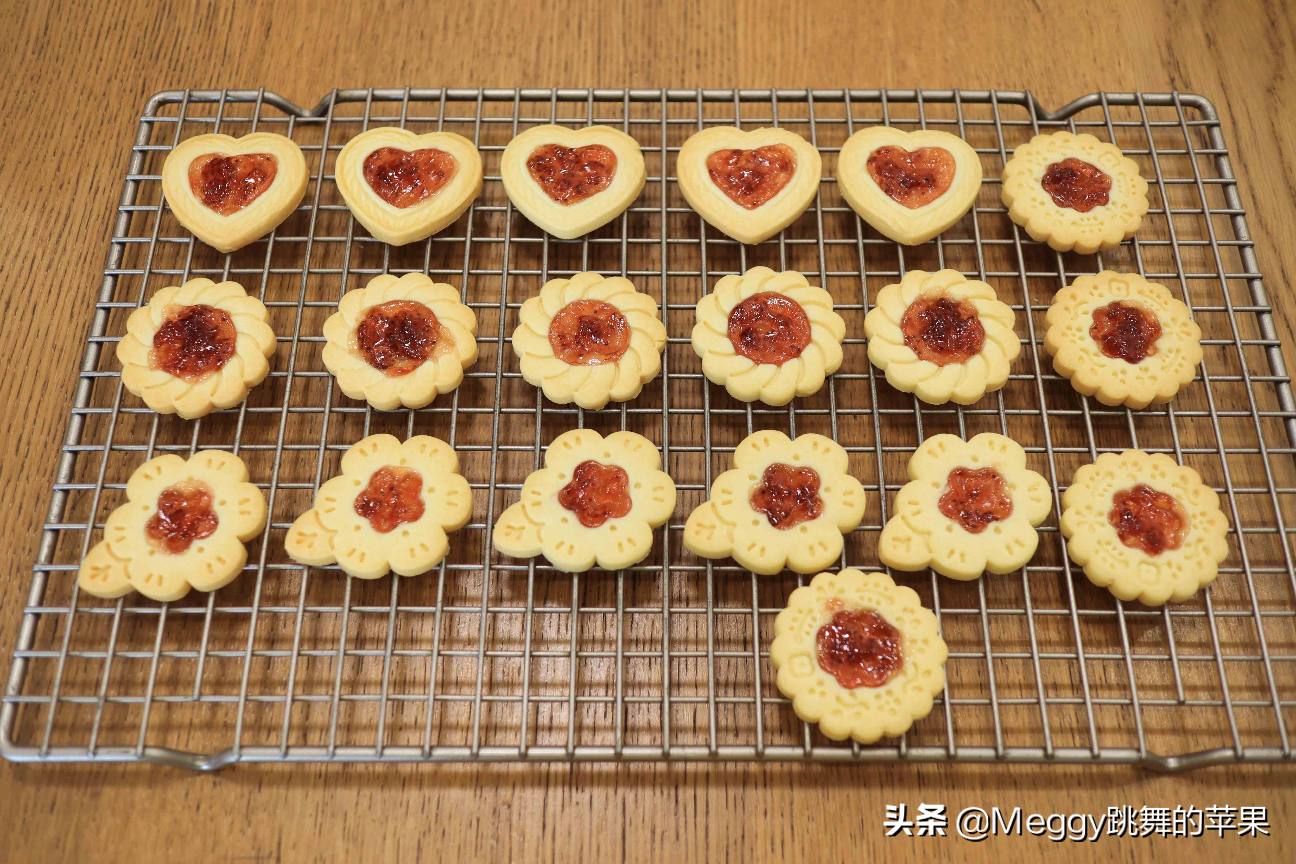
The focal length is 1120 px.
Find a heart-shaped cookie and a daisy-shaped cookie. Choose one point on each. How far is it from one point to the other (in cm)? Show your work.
Heart-shaped cookie: at (407, 181), depth ~ 41.2 cm
Daisy-shaped cookie: at (176, 529), depth ~ 36.3 cm
Gap across the image ~ 13.9 cm
Depth gap = 41.2 - 36.3 = 4.9 cm
Distance = sqrt(gap across the image**2 + depth gap**2) = sqrt(13.9**2 + 4.9**2) = 14.7 cm
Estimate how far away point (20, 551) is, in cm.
38.1
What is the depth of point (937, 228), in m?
0.409
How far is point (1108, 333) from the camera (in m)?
0.391
